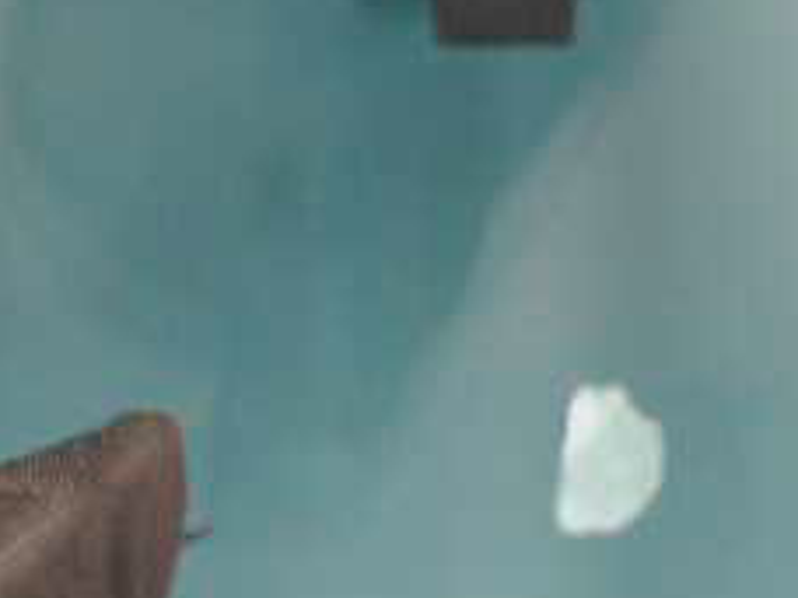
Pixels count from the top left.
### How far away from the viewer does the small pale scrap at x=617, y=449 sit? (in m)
0.266 meters

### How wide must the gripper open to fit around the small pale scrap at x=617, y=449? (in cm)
1.2 centimeters

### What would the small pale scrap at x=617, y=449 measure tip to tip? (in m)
0.018 meters

